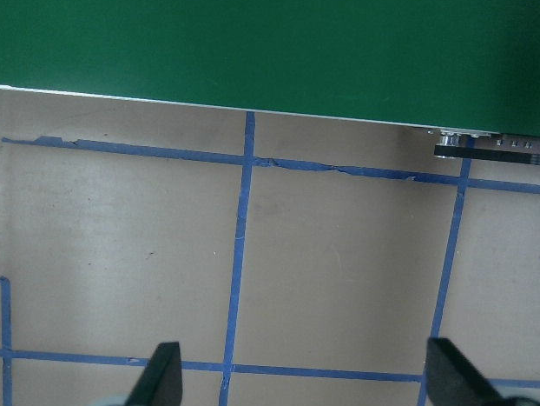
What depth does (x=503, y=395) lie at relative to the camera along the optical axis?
1.627 ft

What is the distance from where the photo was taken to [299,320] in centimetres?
46.4

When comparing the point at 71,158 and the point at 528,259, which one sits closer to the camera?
the point at 71,158

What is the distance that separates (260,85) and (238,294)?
0.232 m

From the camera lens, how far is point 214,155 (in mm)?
425

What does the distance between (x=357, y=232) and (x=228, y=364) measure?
0.698 ft

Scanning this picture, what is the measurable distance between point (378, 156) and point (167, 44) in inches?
9.42

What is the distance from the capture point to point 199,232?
439mm

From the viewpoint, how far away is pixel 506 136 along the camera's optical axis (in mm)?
369

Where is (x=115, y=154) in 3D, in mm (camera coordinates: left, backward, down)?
(161, -419, -50)

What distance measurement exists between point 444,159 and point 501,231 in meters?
0.110

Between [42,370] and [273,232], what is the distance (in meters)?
0.307

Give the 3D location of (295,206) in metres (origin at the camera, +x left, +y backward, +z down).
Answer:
(-0.028, -0.440, 0.004)

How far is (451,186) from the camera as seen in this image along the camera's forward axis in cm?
44.5

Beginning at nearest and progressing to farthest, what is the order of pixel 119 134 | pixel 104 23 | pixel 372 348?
pixel 104 23, pixel 119 134, pixel 372 348

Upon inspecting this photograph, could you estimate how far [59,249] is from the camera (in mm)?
434

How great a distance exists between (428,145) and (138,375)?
1.363ft

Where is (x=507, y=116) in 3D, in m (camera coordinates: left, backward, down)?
(-0.214, -0.362, -0.078)

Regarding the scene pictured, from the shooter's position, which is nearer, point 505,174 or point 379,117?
point 379,117

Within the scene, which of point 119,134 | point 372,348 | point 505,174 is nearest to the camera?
point 119,134

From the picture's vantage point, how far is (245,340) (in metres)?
0.465

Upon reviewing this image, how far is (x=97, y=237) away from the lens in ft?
1.424

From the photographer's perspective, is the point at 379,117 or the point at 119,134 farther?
the point at 119,134
